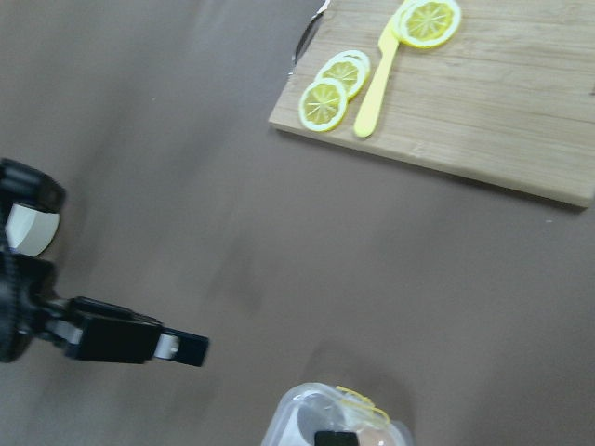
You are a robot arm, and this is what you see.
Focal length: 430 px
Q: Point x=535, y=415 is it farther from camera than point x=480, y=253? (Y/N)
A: N
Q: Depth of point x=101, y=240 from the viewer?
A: 55.9 centimetres
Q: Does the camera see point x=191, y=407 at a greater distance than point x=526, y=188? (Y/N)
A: Y
